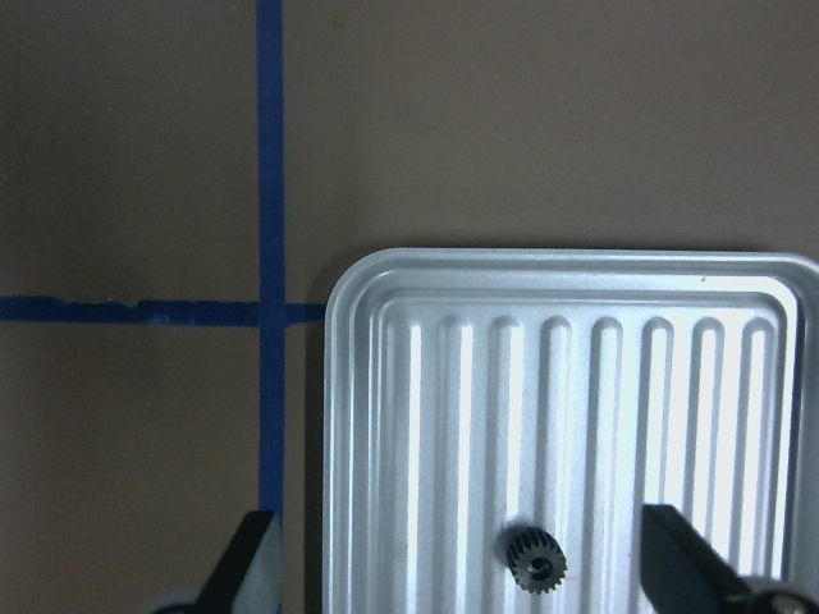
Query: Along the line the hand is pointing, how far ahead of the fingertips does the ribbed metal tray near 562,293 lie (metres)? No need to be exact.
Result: approximately 0.08 metres
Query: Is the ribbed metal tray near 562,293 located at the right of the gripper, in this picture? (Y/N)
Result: Y
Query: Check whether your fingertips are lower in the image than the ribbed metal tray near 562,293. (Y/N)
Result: Y
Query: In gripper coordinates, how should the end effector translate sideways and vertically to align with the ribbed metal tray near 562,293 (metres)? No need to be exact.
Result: right by 0.05 metres, up by 0.05 metres
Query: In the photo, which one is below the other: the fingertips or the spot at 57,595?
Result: the spot at 57,595
